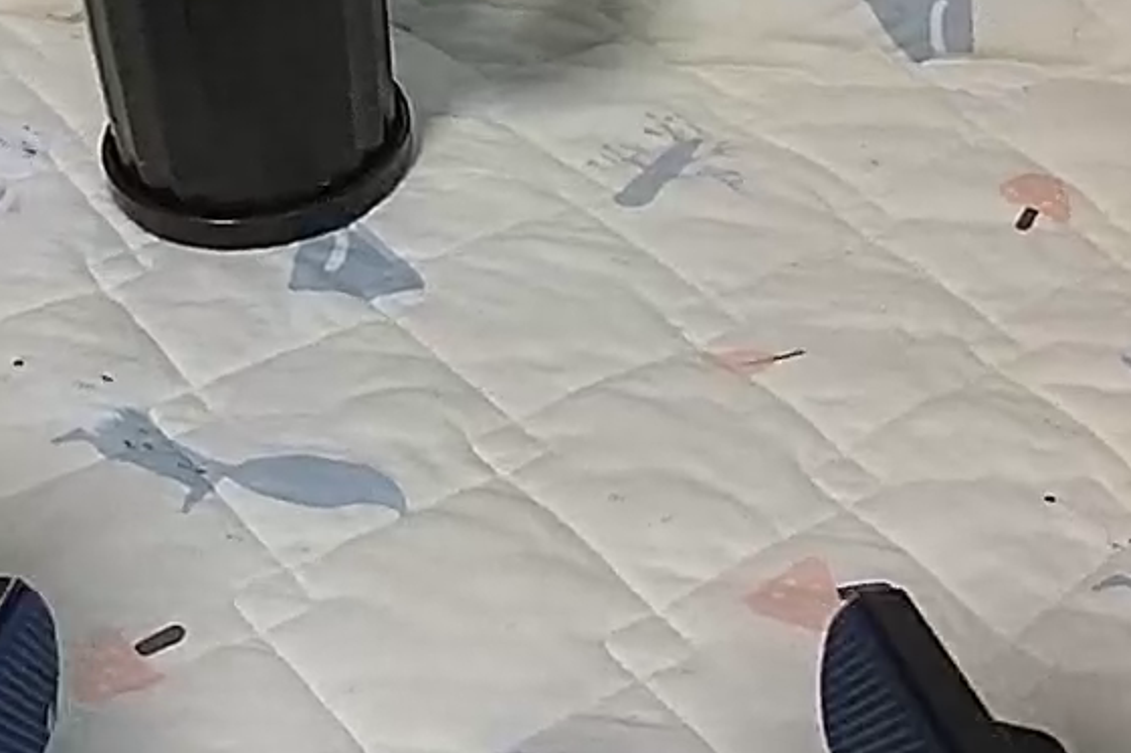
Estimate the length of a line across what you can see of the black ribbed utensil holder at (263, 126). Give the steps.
Real size ≈ 9.6 cm
Opposite edges: (100, 72), (388, 30)
Size in pixels = √((388 - 100)² + (72 - 30)²) = 291 px
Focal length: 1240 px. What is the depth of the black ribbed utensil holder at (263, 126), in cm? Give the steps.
Depth = focal length · real size / size in pixels = 1240 · 9.6 / 291 = 40.9 cm
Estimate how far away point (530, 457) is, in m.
0.34
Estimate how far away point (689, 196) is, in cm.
42.6
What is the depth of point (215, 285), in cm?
40.6
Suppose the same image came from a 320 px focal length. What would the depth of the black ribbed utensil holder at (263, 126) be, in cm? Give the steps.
Depth = focal length · real size / size in pixels = 320 · 9.6 / 291 = 10.6 cm
